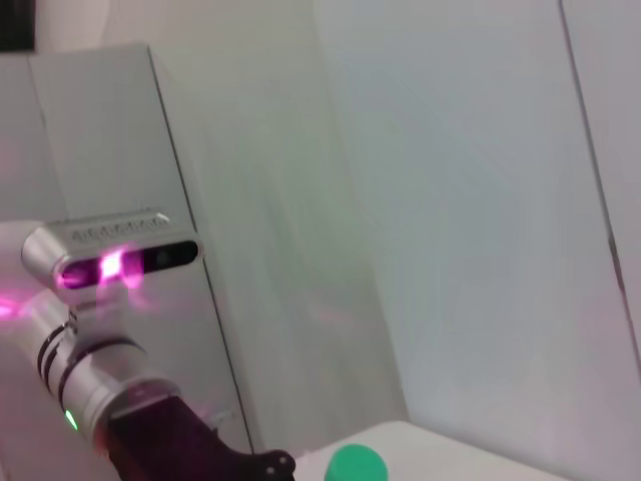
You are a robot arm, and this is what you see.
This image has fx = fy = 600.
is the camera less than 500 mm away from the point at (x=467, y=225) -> nope
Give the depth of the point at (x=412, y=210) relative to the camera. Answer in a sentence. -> The distance between the lens and the point at (x=412, y=210) is 734 mm.
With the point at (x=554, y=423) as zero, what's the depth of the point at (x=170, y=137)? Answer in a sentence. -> The depth of the point at (x=170, y=137) exceeds that of the point at (x=554, y=423) by 1188 mm.
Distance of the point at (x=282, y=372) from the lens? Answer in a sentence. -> As far as I can tell, the point at (x=282, y=372) is 1361 mm from the camera.
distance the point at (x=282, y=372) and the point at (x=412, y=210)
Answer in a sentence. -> The straight-line distance between the point at (x=282, y=372) and the point at (x=412, y=210) is 736 mm.
